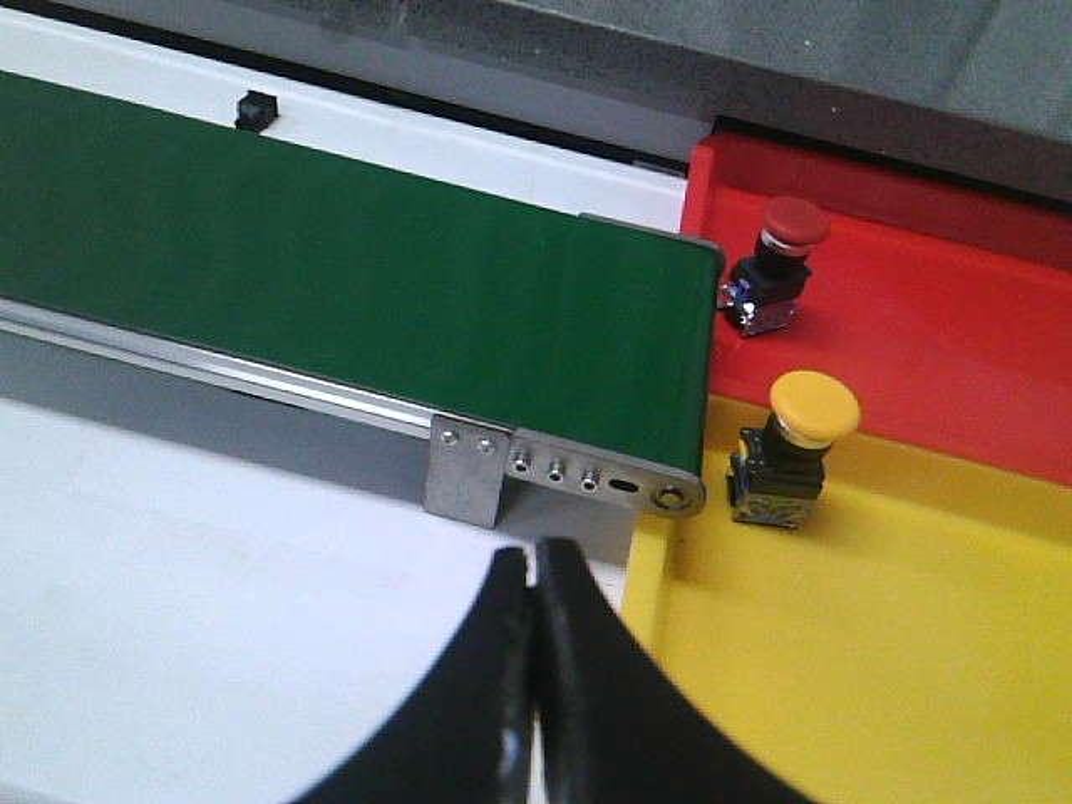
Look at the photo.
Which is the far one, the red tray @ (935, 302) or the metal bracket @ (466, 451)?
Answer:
red tray
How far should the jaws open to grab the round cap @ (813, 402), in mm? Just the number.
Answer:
37
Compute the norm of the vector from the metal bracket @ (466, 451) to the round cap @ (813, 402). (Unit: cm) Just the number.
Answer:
15
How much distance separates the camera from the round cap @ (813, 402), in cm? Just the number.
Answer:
35
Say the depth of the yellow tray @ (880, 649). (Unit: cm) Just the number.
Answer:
36
